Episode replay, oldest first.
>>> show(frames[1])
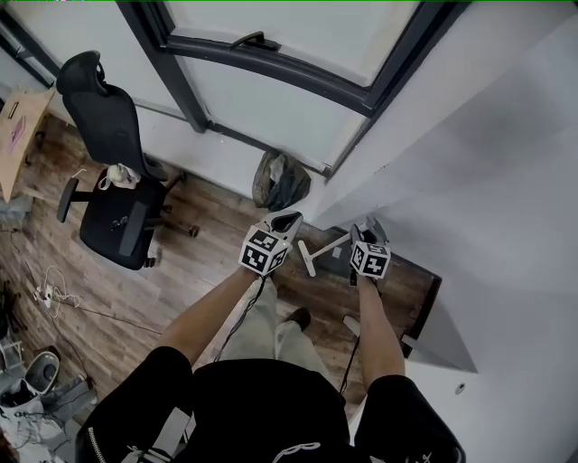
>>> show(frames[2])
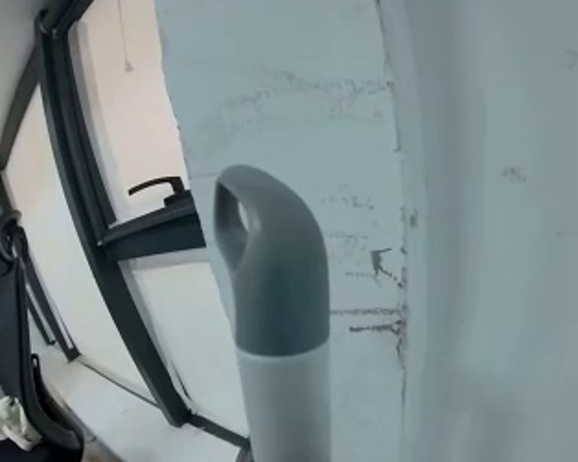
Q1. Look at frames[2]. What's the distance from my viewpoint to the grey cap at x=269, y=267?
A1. 6.0 centimetres.

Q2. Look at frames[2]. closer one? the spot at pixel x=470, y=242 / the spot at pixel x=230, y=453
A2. The spot at pixel x=470, y=242.

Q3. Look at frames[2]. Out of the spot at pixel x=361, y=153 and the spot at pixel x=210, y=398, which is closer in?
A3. The spot at pixel x=361, y=153.

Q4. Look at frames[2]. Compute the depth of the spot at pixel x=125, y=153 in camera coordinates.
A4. 77.8 centimetres.

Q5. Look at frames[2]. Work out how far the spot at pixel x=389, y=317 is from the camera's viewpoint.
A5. 10.7 centimetres.

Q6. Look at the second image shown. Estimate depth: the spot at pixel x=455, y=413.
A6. 12.6 centimetres.

